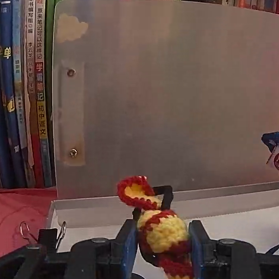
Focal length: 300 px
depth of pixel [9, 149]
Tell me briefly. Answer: Close to 12.0 inches.
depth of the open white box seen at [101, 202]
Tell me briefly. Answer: Close to 10.4 inches.
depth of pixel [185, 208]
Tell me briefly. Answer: Close to 11.0 inches.
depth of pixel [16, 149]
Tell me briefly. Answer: Close to 11.7 inches.
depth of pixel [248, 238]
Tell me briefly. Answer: Close to 10.2 inches.
